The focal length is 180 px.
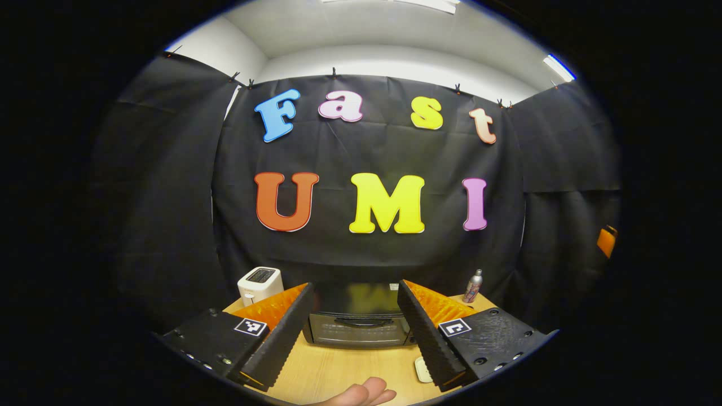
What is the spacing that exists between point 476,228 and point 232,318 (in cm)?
101.8

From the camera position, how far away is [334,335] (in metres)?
0.356

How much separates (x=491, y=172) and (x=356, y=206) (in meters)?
0.781

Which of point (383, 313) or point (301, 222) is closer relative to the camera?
point (383, 313)

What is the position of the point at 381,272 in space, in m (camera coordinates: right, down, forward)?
(0.102, 0.350, 0.786)

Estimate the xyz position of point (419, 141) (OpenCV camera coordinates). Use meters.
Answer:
(0.306, -0.370, 0.819)

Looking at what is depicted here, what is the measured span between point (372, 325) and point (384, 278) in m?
0.468

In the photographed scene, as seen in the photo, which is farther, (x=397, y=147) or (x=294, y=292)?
(x=397, y=147)

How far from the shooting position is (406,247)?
2.633ft

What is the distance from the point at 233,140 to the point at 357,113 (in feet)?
2.169

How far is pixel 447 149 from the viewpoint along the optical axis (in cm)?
82.1

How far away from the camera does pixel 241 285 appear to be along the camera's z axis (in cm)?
46.9

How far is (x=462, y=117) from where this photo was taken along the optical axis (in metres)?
0.805

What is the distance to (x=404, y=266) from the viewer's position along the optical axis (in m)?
0.793

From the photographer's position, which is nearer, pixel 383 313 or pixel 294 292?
pixel 294 292

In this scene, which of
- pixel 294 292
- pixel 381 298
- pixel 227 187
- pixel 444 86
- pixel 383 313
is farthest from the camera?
pixel 444 86

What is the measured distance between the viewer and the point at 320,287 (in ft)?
1.643

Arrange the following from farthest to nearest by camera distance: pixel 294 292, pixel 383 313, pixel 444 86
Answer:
1. pixel 444 86
2. pixel 383 313
3. pixel 294 292

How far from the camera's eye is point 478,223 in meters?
0.804

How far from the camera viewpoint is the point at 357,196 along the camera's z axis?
80.7 cm

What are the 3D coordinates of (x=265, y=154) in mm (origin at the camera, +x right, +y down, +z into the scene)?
(-449, -286, 753)

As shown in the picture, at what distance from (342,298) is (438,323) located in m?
0.441

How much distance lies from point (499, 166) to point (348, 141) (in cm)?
87.7
